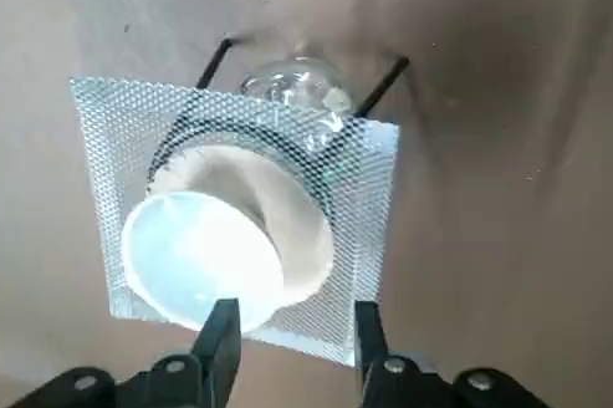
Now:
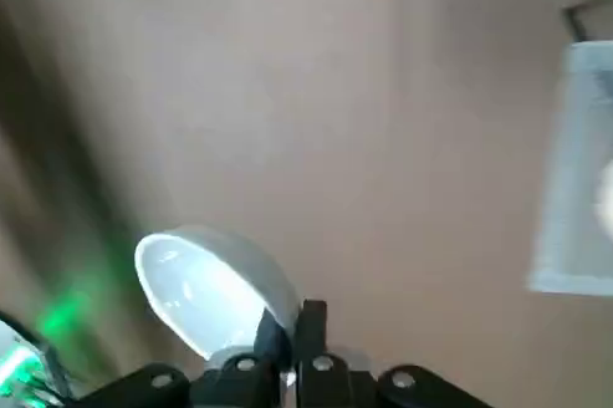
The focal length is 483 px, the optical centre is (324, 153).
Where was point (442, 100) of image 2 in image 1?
hidden
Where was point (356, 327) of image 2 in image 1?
[85, 342]
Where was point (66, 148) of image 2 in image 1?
out of view
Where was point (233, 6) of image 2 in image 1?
out of view
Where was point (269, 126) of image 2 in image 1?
out of view
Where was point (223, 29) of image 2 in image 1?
out of view
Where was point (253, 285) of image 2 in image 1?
moved
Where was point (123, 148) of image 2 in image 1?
out of view
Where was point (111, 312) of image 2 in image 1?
out of view
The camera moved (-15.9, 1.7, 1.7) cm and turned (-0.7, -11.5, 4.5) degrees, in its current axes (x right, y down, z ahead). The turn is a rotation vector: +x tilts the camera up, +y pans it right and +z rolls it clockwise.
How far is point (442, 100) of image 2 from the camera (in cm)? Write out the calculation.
In image 1: hidden, so can't triangulate
Estimated depth ≈ 34.8 cm
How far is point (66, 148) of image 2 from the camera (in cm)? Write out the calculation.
In image 1: out of view, so can't triangulate
Estimated depth ≈ 52.1 cm
